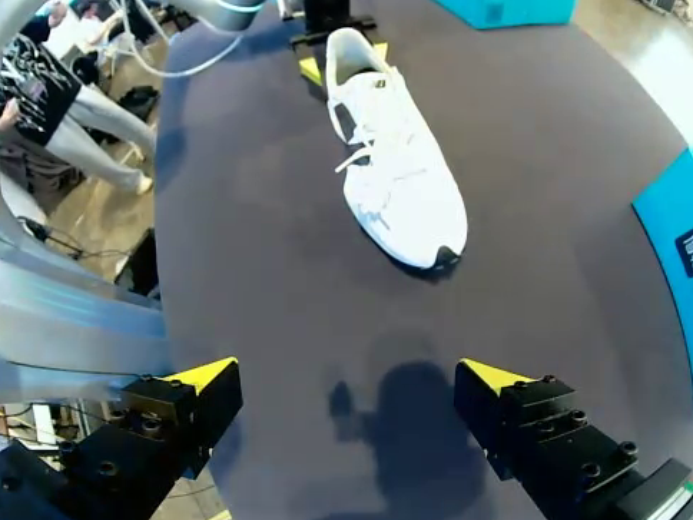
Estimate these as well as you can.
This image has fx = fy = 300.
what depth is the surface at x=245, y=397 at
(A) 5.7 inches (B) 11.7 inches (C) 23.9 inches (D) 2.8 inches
(B)
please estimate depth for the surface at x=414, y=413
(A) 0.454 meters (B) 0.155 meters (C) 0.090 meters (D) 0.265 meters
(D)
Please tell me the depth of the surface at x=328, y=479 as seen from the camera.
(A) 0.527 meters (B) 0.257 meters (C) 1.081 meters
(B)
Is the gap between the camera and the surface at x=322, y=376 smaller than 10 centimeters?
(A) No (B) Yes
(A)
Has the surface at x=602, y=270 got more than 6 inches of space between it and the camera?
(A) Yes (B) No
(A)
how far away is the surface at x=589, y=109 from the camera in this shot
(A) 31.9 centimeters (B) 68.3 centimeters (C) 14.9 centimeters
(A)
